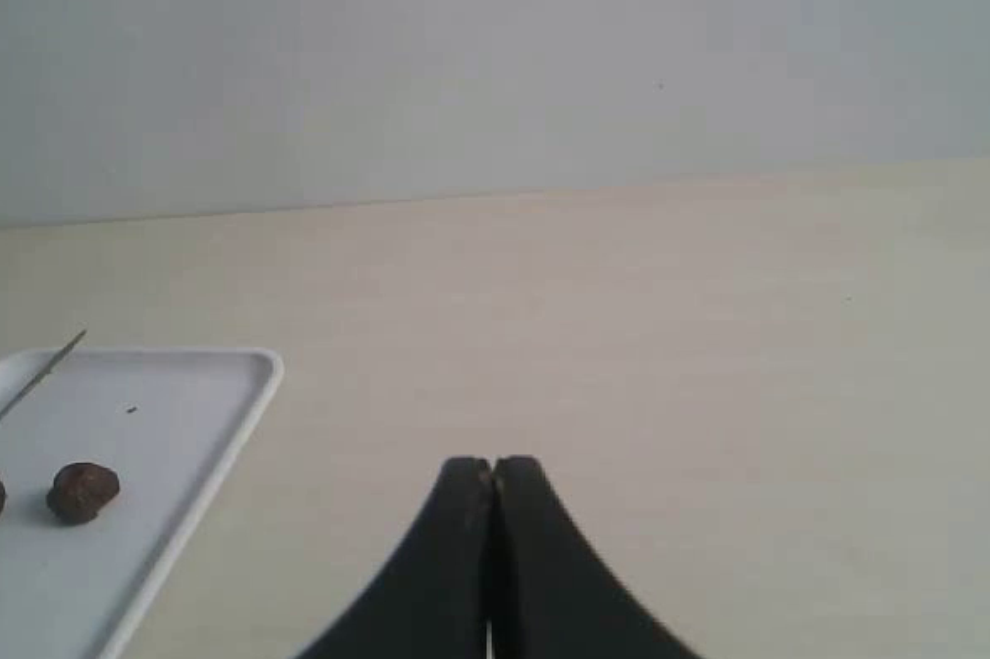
How much left-right adjustment before the fingers are lined up with the tray seen at (165, 416)?
(A) 17.7cm left
(B) 17.7cm right
-> (A)
gripper pushed 64cm where it points... still short of the tray seen at (165, 416)?
(A) No
(B) Yes
-> (A)
